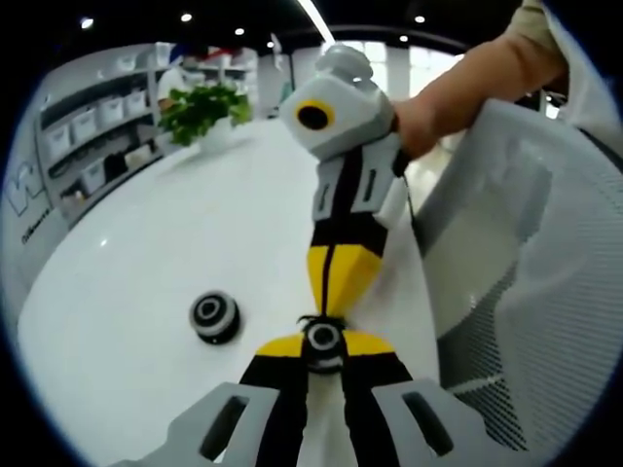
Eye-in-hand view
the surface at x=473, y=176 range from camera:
16.9 centimetres
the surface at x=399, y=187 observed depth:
11.9 centimetres
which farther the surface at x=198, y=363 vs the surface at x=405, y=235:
The surface at x=405, y=235
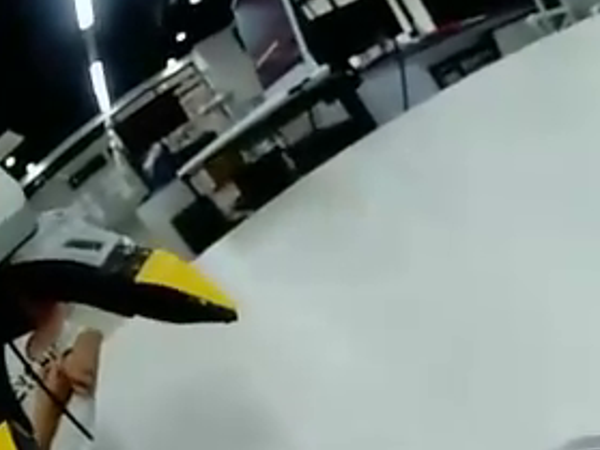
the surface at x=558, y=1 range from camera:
177.4 centimetres
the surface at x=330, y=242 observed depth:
33.9 centimetres
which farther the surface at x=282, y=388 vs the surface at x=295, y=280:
The surface at x=295, y=280
